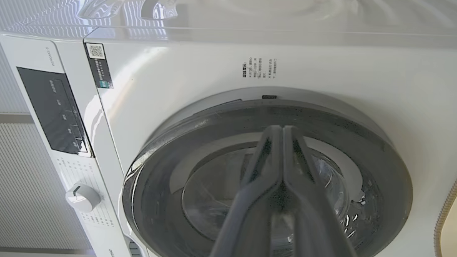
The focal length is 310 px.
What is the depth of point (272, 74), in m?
0.407
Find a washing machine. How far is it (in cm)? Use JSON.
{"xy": [166, 64], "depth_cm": 39.7}
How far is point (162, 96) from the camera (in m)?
0.420
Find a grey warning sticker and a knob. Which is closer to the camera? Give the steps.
Grey warning sticker: pixel (261, 67), depth ≈ 40.1 cm
Knob: pixel (83, 198), depth ≈ 51.1 cm
Comparison: 40.1 < 51.1
Answer: grey warning sticker
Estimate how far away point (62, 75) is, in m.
0.409
